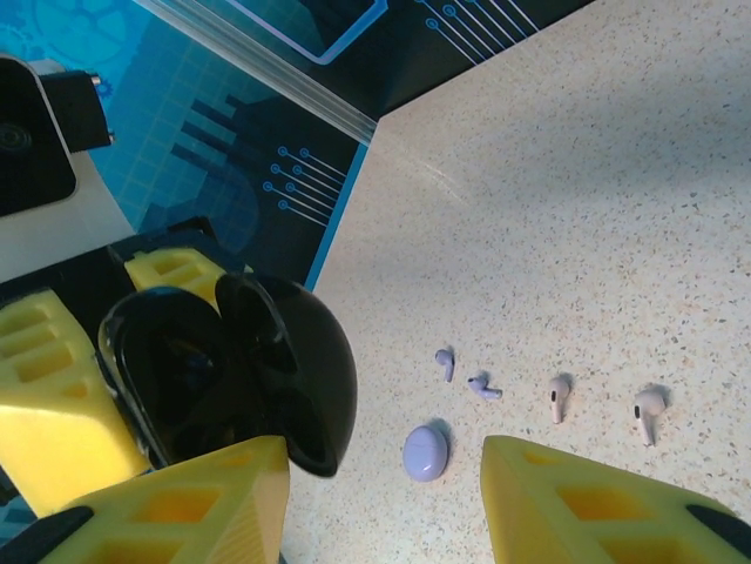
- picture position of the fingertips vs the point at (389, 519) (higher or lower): higher
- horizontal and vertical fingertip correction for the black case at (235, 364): left by 30mm and up by 17mm
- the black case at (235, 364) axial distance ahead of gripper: 8mm
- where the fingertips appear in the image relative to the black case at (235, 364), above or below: below
